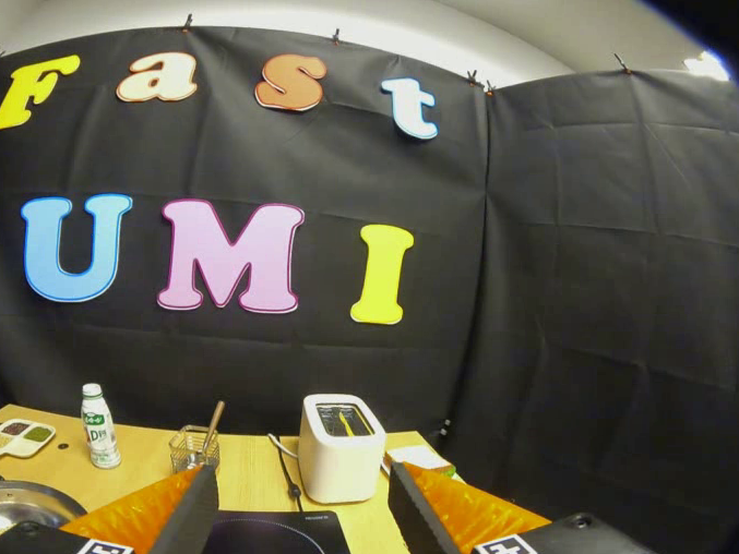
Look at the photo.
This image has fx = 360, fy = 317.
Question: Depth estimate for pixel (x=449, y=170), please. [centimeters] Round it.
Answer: 119

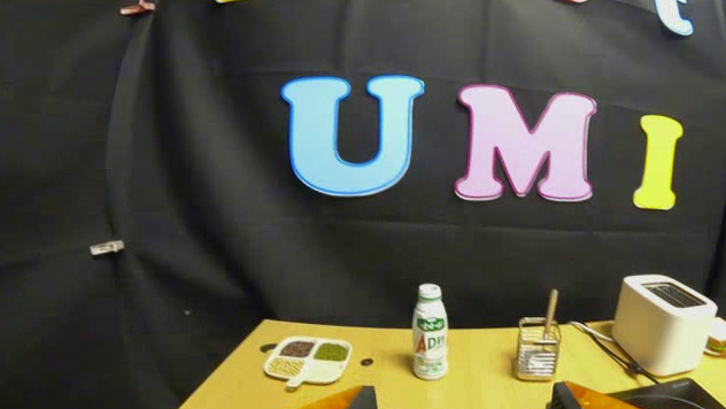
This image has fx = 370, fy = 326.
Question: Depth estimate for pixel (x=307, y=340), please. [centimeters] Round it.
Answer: 75

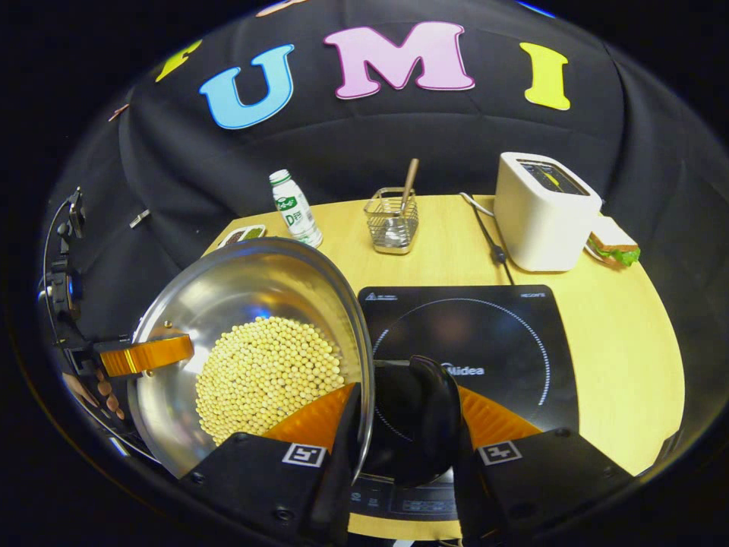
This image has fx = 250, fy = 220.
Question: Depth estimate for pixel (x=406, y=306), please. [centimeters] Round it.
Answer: 30

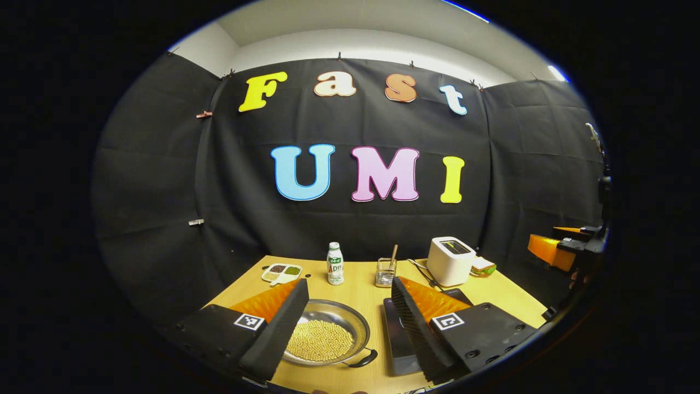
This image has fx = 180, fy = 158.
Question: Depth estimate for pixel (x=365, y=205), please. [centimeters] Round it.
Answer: 92

